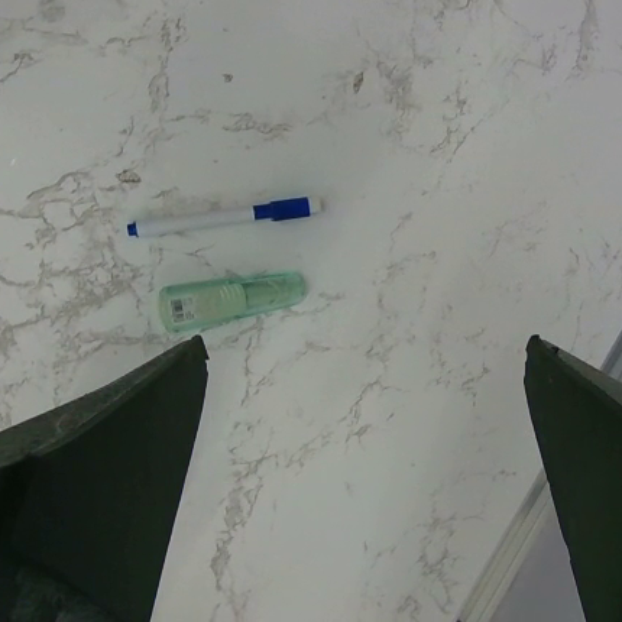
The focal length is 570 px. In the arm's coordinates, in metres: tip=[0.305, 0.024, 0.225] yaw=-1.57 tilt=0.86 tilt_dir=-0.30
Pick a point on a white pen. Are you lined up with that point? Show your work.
White pen: at (294, 209)
Going straight down, the gripper lands at: (256, 295)
Error right in the image: about 0.023 m
Error up in the image: about 0.052 m
Image right, in the arm's axes = (cos(yaw), sin(yaw)) = (cos(-1.57), sin(-1.57)) = (0.001, -1.000)
Image up, in the arm's axes = (-sin(yaw), cos(yaw)) = (1.000, 0.001)
Move = error right * image right + error up * image up = 0.023 * (0.001, -1.000) + 0.052 * (1.000, 0.001) = (0.052, -0.023) m
New position = tip + move = (0.305, 0.024) + (0.052, -0.023) = (0.357, 0.001) m
Distance to move = sqrt(0.052^2 + (-0.023)^2) = 0.057 m
Lined up (within 0.02 m)? 0.057 >= 0.02, so no
